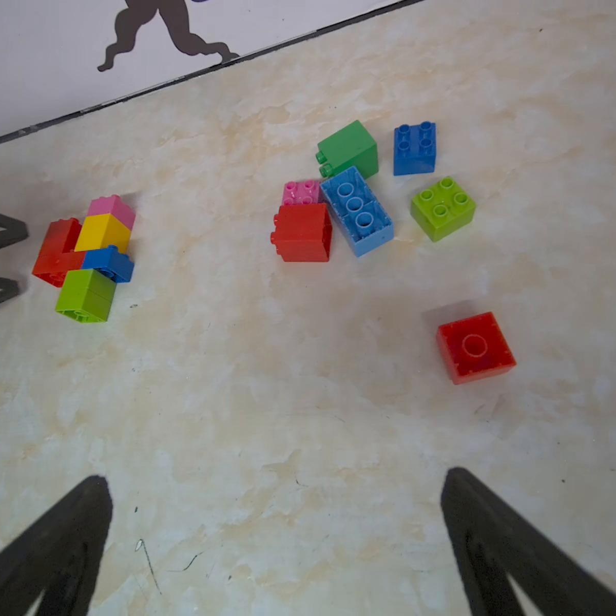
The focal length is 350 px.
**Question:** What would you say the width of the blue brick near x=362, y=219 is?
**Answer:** ~3.5cm

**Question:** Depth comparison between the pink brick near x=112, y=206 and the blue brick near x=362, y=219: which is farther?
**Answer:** The pink brick

